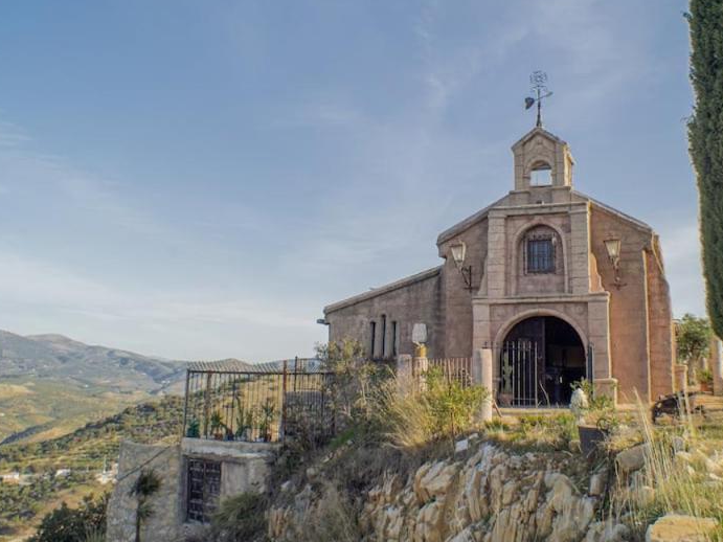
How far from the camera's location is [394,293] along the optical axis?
20692 mm

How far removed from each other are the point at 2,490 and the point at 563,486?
51.4 m

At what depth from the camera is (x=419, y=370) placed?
13.4 metres

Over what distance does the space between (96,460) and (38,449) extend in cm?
1603

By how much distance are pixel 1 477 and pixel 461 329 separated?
47.6 meters

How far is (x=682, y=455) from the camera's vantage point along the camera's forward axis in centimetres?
624

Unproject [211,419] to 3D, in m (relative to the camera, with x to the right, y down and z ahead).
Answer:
(-4.04, 4.09, 17.88)

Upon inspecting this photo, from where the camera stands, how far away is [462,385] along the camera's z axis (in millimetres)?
12866

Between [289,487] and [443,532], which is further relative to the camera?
[289,487]

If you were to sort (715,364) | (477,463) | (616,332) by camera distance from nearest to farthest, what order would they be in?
(477,463), (616,332), (715,364)

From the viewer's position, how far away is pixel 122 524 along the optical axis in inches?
688

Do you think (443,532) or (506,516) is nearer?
(506,516)

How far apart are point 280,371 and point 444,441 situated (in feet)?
20.1

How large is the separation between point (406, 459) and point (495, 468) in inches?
114

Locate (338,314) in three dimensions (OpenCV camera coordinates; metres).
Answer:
(-0.71, 1.55, 22.19)

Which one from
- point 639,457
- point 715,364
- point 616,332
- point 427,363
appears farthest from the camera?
point 715,364

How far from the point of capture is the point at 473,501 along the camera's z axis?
30.9 feet

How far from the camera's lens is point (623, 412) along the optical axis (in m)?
11.7

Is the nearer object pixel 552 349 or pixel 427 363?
pixel 427 363

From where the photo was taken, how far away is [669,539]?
480 centimetres

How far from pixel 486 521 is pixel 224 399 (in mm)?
11674

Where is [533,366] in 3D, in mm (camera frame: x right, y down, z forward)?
(5263, 2918, 17901)

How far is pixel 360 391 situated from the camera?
14920 millimetres
